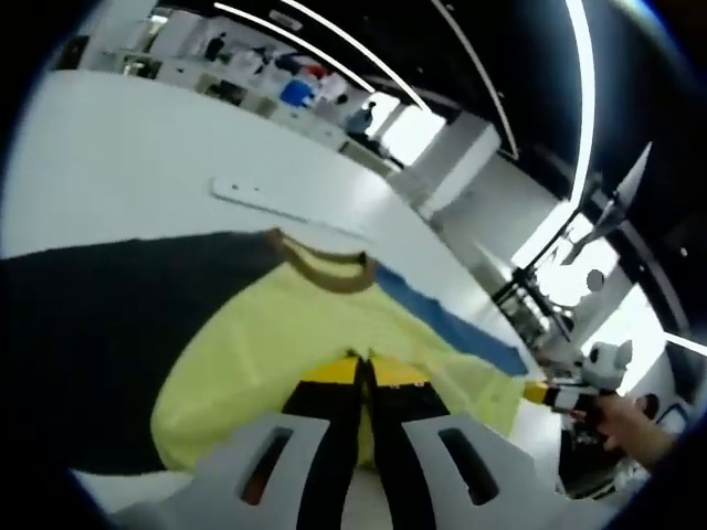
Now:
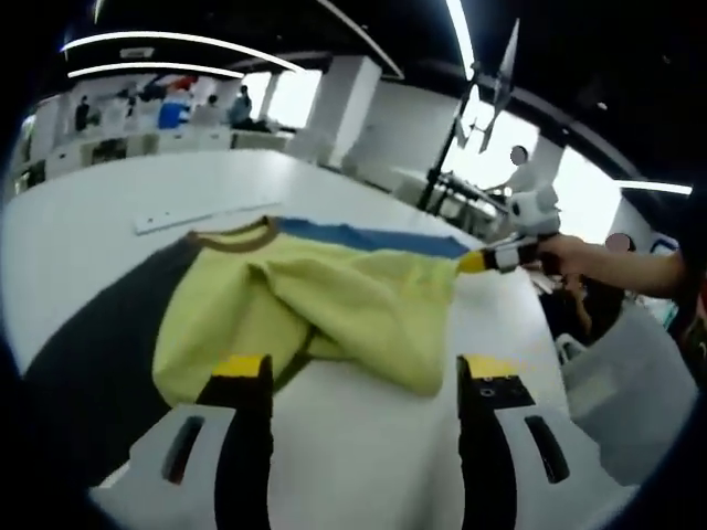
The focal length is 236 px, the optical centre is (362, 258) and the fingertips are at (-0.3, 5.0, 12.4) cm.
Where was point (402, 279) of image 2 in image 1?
[478, 391]
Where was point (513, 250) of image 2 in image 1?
[574, 395]
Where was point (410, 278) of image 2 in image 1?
[485, 392]
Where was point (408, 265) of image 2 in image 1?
[488, 379]
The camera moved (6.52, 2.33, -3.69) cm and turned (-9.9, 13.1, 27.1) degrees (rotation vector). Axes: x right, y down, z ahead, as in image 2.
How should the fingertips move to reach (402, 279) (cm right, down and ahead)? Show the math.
Same point in image 1: (478, 391)
Lens distortion: too large to triangulate
Depth ~ 29.6 cm
Right of the camera = (x - centre x) * depth / focal length = (402 - 362) * 29.6 / 236 = 5.0 cm
Down from the camera = (y - centre y) * depth / focal length = (279 - 258) * 29.6 / 236 = 2.6 cm
Offset = (right, down, depth) - fingertips = (5.0, 2.6, 29.6) - (-0.3, 5.0, 12.4) = (5.3, -2.4, 17.2) cm
Would closing now pinch that exact spot? no
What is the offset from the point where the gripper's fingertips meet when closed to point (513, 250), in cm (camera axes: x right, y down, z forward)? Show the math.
Same point in image 1: (574, 395)
Lens distortion: too large to triangulate
Depth ~ 27.1 cm
Right of the camera ~ 20.4 cm
Down from the camera ~ -1.2 cm
Offset = (right, down, depth) - fingertips = (20.4, -1.2, 27.1) - (-0.3, 5.0, 12.4) = (20.7, -6.2, 14.7) cm
Would closing now pinch that exact spot? no
